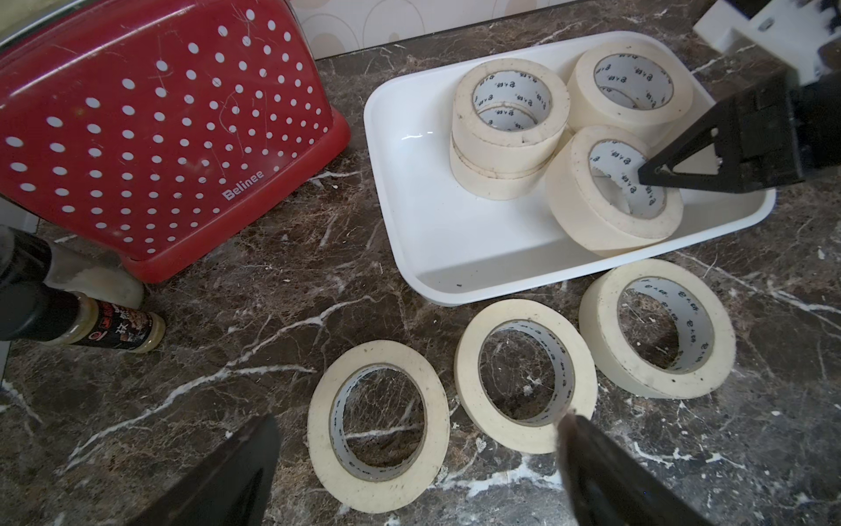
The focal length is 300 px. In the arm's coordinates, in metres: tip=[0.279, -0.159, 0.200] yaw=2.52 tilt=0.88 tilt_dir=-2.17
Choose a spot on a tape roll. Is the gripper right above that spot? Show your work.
Tape roll: pixel (375, 490)
Where the gripper would land: (423, 412)
Error right in the image ≈ -0.036 m
Error up in the image ≈ -0.051 m
Image right, in the arm's axes = (cos(yaw), sin(yaw)) = (cos(2.52), sin(2.52)) = (-0.813, 0.582)
Image up, in the arm's axes = (-sin(yaw), cos(yaw)) = (-0.582, -0.813)
Move = error right × image right + error up × image up = -0.036 × (-0.813, 0.582) + (-0.051) × (-0.582, -0.813) = (0.059, 0.021) m
Target = tip + move = (0.279, -0.159) + (0.059, 0.021) = (0.338, -0.138) m
Length of the move = √(0.059² + 0.021²) = 0.063 m
Lined up (within 0.02 m)? 0.063 ≥ 0.02, so no
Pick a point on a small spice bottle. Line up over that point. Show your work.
Small spice bottle: pixel (89, 322)
Where the gripper would land: (423, 412)
Error right in the image ≈ -0.270 m
Error up in the image ≈ 0.061 m
Image right, in the arm's axes = (cos(yaw), sin(yaw)) = (cos(2.52), sin(2.52)) = (-0.813, 0.582)
Image up, in the arm's axes = (-sin(yaw), cos(yaw)) = (-0.582, -0.813)
Move = error right × image right + error up × image up = -0.270 × (-0.813, 0.582) + 0.061 × (-0.582, -0.813) = (0.184, -0.207) m
Target = tip + move = (0.279, -0.159) + (0.184, -0.207) = (0.463, -0.366) m
Length of the move = √(0.184² + (-0.207)²) = 0.277 m
Lined up before moving (within 0.02 m)? 0.277 ≥ 0.02, so no
